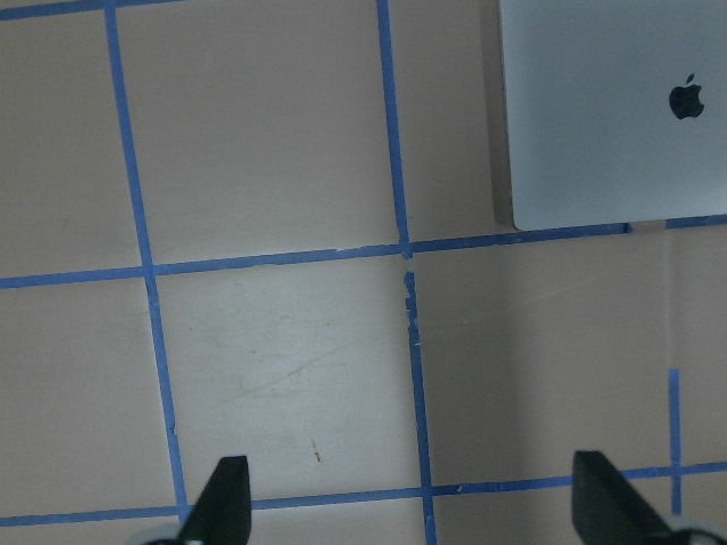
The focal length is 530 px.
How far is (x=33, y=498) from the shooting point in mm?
527

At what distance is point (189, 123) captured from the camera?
18.89 inches

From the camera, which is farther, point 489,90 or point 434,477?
point 434,477

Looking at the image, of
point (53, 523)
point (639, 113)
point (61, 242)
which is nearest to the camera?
point (639, 113)

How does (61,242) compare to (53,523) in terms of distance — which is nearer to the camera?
(61,242)

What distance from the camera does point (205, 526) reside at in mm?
111

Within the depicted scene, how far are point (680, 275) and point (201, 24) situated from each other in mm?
489

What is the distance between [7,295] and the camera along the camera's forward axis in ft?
1.647

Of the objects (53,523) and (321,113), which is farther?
(53,523)

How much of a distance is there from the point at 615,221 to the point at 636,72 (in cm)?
12.8

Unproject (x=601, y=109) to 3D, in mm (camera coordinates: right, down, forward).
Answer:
(208, -143, 461)

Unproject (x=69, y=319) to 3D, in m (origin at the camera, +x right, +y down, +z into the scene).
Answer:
(-0.279, 0.045, 0.504)

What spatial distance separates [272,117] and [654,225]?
36.0 centimetres

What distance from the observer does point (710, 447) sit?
0.507 metres

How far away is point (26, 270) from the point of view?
19.65 inches

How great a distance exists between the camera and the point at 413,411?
0.508m

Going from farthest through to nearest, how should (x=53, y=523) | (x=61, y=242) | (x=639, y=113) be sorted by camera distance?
(x=53, y=523) → (x=61, y=242) → (x=639, y=113)

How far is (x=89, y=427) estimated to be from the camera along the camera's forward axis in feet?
1.695

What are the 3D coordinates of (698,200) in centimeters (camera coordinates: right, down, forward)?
(29.9, -6.4, 47.0)

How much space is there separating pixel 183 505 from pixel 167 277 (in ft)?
0.751

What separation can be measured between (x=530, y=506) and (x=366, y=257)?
29.4 cm

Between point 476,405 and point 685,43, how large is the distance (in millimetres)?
369

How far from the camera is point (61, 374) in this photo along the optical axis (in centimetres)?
51.1
